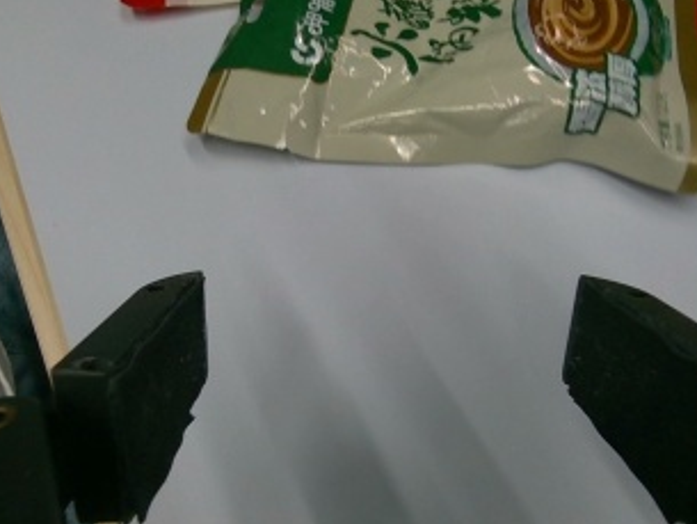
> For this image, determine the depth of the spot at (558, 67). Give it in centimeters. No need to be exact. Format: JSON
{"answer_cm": 17}
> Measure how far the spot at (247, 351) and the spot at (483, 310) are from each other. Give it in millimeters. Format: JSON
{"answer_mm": 71}
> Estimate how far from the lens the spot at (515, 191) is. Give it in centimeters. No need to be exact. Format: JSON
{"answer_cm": 17}
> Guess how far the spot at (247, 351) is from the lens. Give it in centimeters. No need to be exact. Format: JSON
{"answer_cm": 14}
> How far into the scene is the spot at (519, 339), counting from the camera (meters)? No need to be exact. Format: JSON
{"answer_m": 0.14}
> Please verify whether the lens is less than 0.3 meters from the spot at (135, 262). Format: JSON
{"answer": true}
